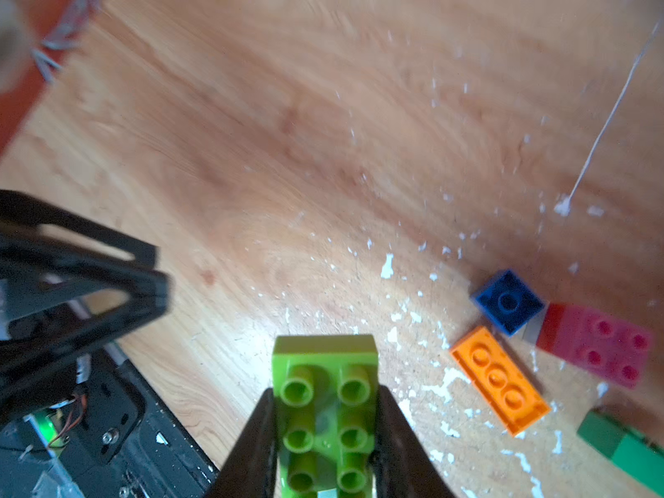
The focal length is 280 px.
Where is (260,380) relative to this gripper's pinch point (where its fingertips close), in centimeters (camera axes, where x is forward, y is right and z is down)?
(15.9, -6.4, 6.3)

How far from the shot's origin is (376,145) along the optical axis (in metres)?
0.257

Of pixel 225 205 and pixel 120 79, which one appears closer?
pixel 225 205

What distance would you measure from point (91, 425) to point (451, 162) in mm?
417

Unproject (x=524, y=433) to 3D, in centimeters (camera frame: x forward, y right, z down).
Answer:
(21.1, 14.2, 12.7)

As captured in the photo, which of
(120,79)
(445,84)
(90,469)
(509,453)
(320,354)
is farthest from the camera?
(120,79)

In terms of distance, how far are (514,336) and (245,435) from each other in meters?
0.219

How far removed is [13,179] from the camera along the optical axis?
353 millimetres

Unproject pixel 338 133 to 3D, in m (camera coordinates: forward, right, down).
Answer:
(0.266, 0.006, -0.104)

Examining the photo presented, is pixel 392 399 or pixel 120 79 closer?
pixel 392 399

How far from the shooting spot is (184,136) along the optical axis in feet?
0.995

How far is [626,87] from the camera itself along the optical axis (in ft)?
0.724

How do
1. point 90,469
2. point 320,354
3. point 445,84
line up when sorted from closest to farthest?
point 320,354, point 445,84, point 90,469

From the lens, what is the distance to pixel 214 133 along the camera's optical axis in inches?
11.62

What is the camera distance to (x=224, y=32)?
308mm

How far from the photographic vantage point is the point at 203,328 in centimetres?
27.3

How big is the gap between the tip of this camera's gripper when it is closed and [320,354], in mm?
24

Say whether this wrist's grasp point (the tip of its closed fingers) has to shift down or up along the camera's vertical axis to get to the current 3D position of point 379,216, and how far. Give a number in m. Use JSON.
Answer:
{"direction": "up", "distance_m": 0.076}

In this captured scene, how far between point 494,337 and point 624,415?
0.091m

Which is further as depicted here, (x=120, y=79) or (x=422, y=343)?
(x=120, y=79)

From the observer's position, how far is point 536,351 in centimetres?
21.5

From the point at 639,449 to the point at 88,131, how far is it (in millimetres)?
567

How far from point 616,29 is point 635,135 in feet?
0.279

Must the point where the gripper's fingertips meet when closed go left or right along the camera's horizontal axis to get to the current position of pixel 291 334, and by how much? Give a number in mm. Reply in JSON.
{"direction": "left", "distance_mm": 35}

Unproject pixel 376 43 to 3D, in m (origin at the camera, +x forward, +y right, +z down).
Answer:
(0.268, 0.043, -0.187)

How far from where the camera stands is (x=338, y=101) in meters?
0.270

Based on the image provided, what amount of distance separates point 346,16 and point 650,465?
0.394 metres
